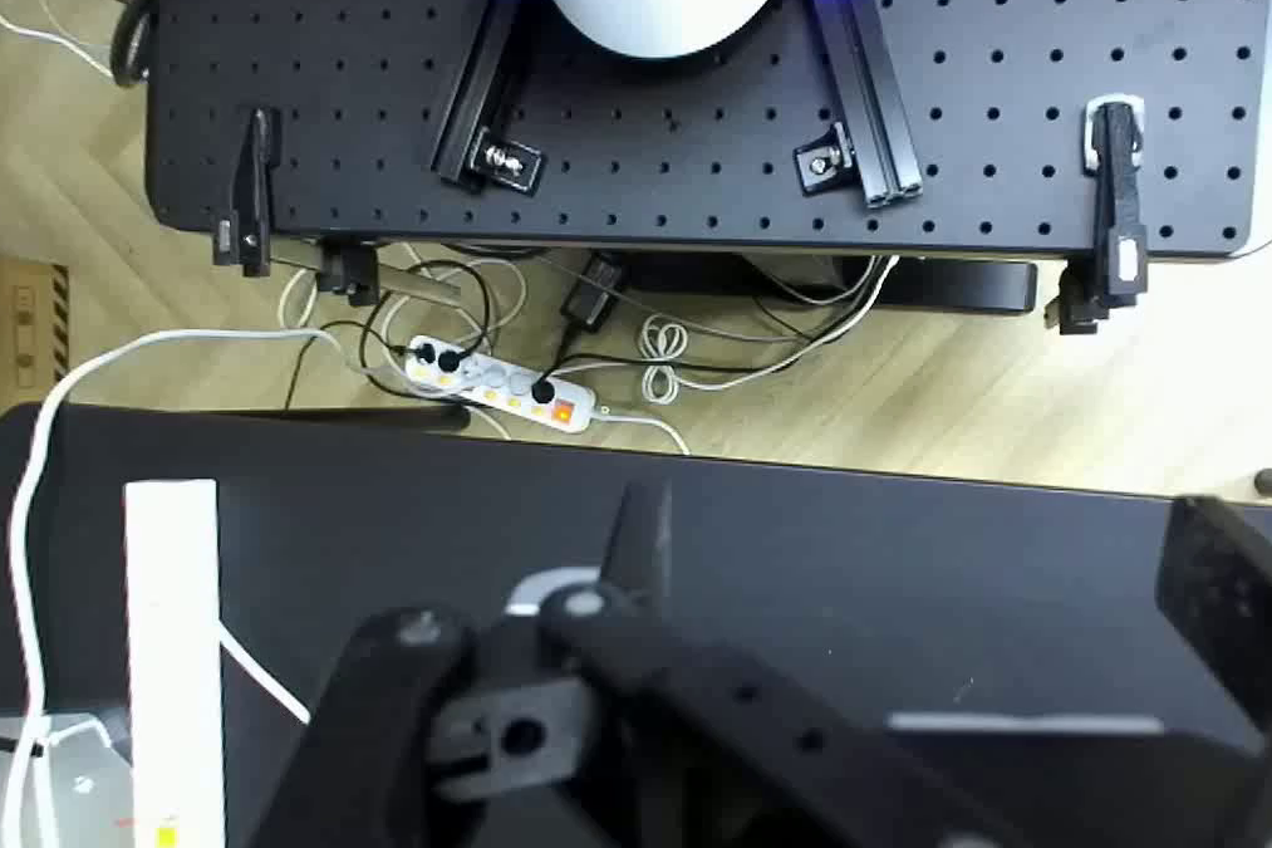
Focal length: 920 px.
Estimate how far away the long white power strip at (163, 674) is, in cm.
71.8
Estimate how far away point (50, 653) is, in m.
0.802
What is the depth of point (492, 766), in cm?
11.1
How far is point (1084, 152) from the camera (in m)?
0.496
